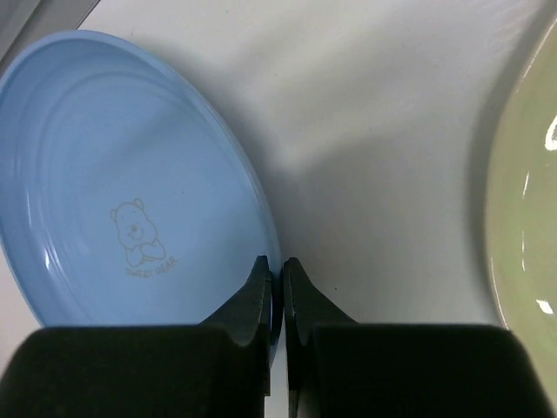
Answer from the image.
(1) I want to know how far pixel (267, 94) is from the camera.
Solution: Approx. 13.8 centimeters.
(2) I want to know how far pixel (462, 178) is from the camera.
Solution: Approx. 11.5 centimeters.
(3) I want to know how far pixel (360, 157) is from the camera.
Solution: Approx. 12.8 centimeters.
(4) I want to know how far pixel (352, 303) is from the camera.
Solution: Approx. 14.5 centimeters.
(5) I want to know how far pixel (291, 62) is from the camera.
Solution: Approx. 13.0 centimeters.
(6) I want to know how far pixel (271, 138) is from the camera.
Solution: Approx. 14.2 centimeters.
